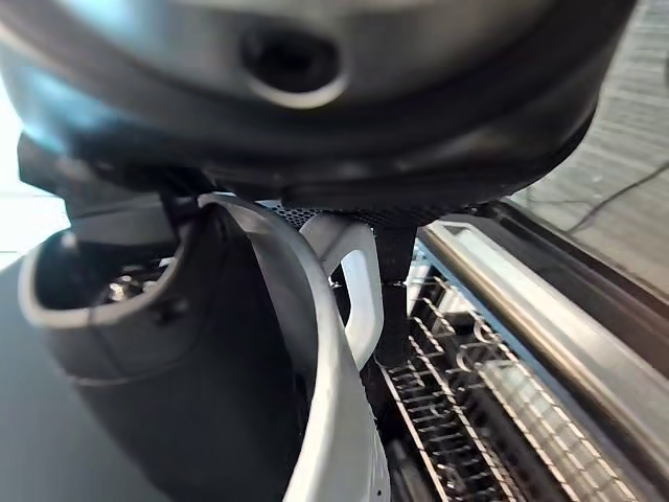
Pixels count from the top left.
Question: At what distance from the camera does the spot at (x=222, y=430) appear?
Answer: The spot at (x=222, y=430) sits about 0.060 metres away.

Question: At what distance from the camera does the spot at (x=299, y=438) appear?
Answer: The spot at (x=299, y=438) sits about 0.075 metres away.

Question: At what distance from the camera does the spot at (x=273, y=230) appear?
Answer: The spot at (x=273, y=230) sits about 0.084 metres away.

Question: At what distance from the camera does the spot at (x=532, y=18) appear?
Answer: The spot at (x=532, y=18) sits about 0.041 metres away.

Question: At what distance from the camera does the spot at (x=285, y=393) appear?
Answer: The spot at (x=285, y=393) sits about 0.072 metres away.

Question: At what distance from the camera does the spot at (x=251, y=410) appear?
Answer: The spot at (x=251, y=410) sits about 0.064 metres away.

